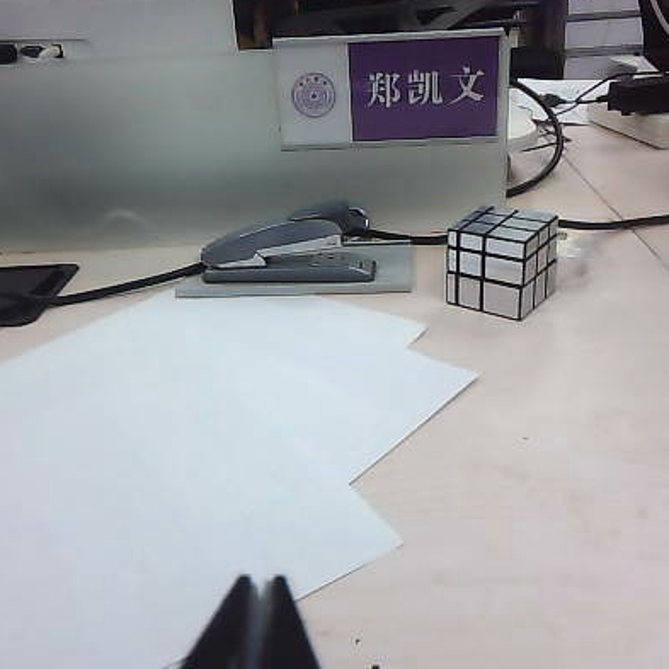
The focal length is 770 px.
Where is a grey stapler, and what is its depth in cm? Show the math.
Position in the image: (293, 249)
Edges: (288, 217), (288, 281)
Size in the image = 281 - 217 = 64 px
Real size ≈ 4.9 cm
Distance from the camera = focal length * real size / size in the image = 770 * 4.9 / 64 = 59.0 cm
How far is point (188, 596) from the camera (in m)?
0.318
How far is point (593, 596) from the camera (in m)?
0.305
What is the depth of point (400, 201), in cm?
66.4
